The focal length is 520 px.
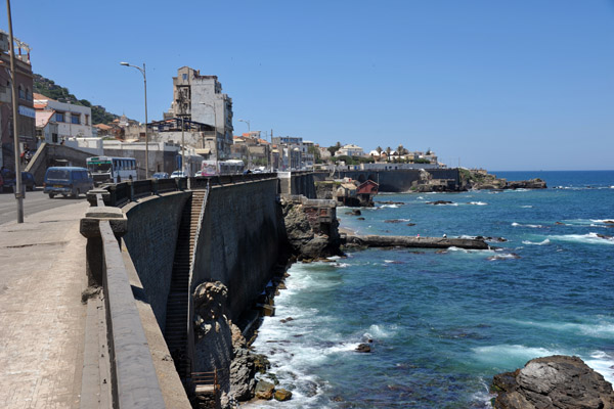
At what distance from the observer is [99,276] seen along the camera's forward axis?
341 inches

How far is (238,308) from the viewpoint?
91.7 feet

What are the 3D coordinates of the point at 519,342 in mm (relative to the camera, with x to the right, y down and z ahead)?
(10482, 6794, 25484)

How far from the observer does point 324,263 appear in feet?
147

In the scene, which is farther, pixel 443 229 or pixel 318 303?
pixel 443 229

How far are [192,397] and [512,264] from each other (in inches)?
1503

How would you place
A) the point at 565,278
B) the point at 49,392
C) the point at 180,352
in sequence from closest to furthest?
the point at 49,392 → the point at 180,352 → the point at 565,278

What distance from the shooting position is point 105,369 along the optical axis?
541cm

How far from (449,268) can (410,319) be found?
15693 millimetres

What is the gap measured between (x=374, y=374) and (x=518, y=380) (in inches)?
225

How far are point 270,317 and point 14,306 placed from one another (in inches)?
821

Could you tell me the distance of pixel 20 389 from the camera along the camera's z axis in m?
5.69

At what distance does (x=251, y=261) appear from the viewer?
1308 inches

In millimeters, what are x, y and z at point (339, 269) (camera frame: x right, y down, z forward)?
(2650, 5342, 42438)

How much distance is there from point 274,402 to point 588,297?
26152 mm

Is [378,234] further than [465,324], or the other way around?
[378,234]

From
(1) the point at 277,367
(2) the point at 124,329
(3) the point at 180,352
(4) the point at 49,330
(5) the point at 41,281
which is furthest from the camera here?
(1) the point at 277,367

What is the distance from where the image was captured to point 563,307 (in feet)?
107

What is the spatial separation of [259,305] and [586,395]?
1774 cm

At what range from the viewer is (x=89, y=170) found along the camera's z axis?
3866cm

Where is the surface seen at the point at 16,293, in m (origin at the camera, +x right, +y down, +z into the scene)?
(-5.22, 1.61, 9.30)

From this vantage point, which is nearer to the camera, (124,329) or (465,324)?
(124,329)

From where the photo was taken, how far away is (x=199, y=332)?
18578 mm
